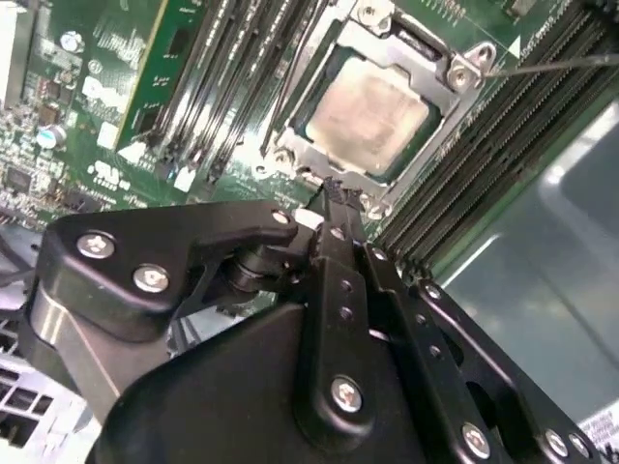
1. What depth does the camera see pixel (195, 26) at? In cm, please. Return JSON.
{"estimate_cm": 14.5}
2. Please report the distance between the lens and the cpu cover at pixel (340, 165). In cm, please. Return JSON.
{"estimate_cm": 17.8}
3. Estimate depth: pixel (446, 197). In cm, please. Return JSON.
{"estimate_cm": 19.3}
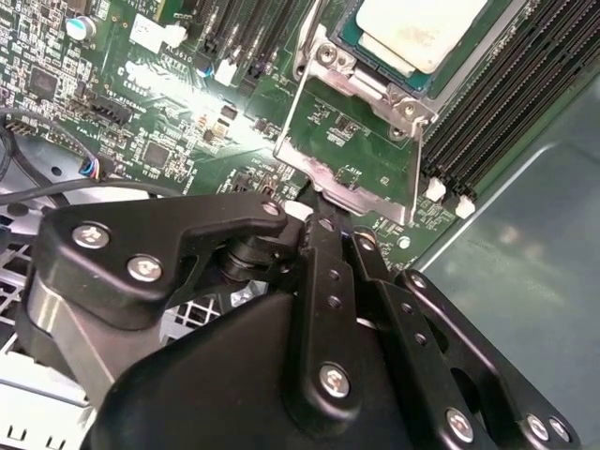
4. What depth does the camera see pixel (111, 127) at? In cm, please. Return JSON.
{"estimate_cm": 18.5}
5. Please report the distance between the lens and pixel (25, 212). In cm, please. Return JSON.
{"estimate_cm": 22.5}
6. Estimate depth: pixel (73, 274). In cm, please. Return JSON.
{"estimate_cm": 6.4}
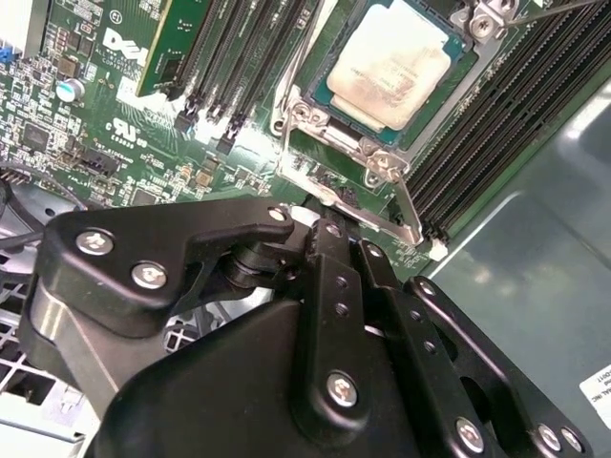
7. What depth does the camera see the green memory card at pixel (163, 49) at? In cm, please. Return JSON.
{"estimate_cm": 13.9}
8. Please report the distance between the lens and the thin metal locking lever at pixel (410, 209). In cm, please. Return JSON.
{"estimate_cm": 19.2}
9. Estimate depth: pixel (461, 328). In cm, please. Return JSON.
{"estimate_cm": 10.6}
